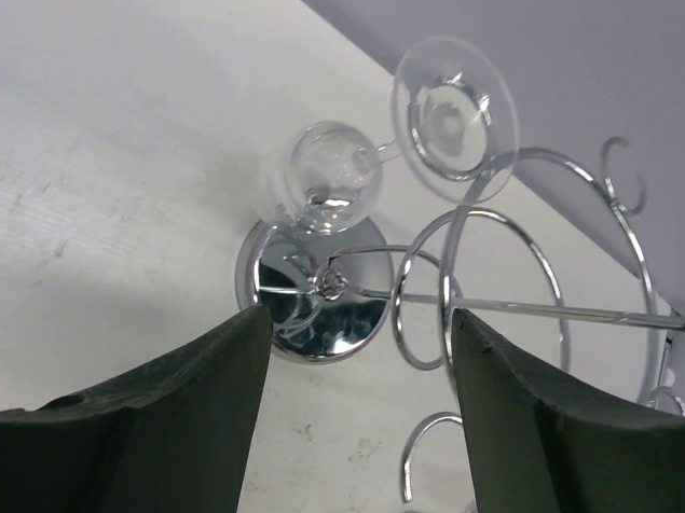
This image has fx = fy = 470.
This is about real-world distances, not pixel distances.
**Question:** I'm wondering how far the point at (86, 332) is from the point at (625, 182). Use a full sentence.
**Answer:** From the point at (625, 182) to the point at (86, 332) it is 53.9cm.

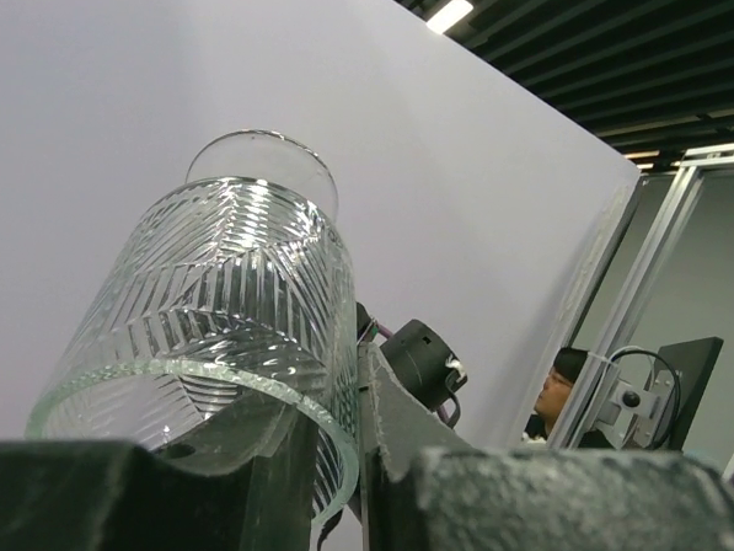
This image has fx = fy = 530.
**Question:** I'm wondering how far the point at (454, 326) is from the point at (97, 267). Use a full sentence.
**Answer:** From the point at (97, 267) to the point at (454, 326) it is 50.4cm.

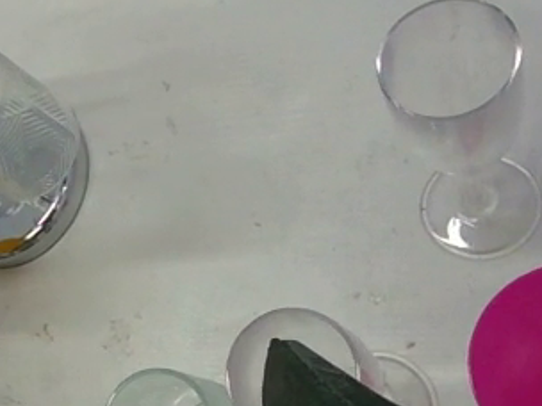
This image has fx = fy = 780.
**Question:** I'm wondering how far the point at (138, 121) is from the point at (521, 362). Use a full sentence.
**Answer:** From the point at (521, 362) to the point at (138, 121) it is 36.5cm.

